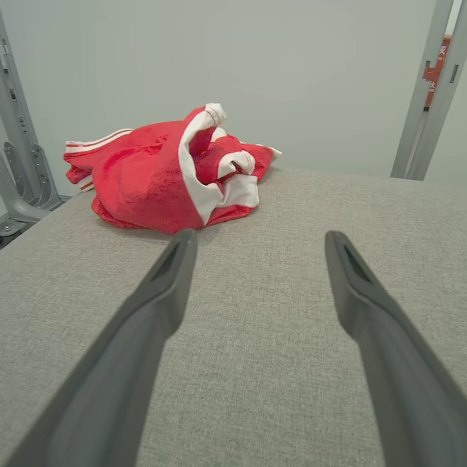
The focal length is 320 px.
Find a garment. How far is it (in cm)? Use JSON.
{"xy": [172, 172], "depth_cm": 26.5}
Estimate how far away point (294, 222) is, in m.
0.335
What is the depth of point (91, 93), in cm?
79.1
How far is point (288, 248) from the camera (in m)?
0.298
